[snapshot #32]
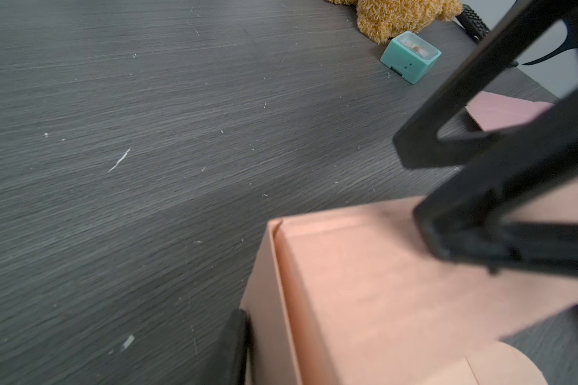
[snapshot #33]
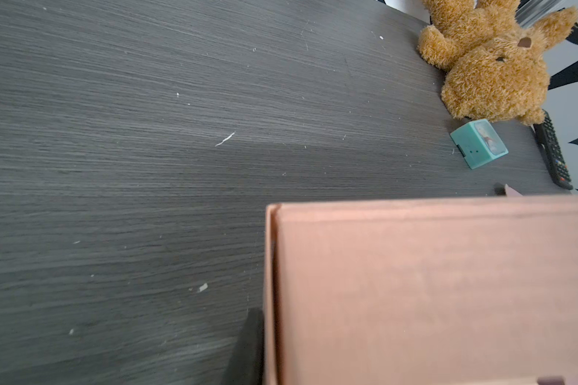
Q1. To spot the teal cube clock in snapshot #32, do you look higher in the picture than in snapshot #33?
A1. Yes

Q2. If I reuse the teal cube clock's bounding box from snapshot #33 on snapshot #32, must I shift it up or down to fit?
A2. Up

